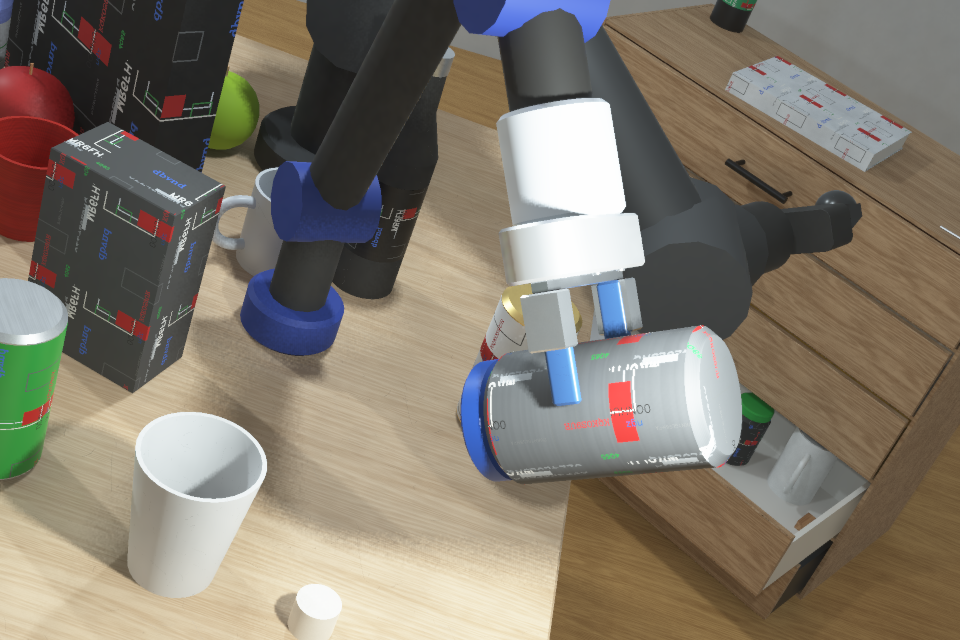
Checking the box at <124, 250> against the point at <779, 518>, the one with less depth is the box at <124, 250>.
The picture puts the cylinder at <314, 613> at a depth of 86.9cm.
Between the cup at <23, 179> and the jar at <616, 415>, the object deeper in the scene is the cup.
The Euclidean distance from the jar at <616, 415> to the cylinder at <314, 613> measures 26.3cm.
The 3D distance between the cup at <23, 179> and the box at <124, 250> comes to 17.0cm.
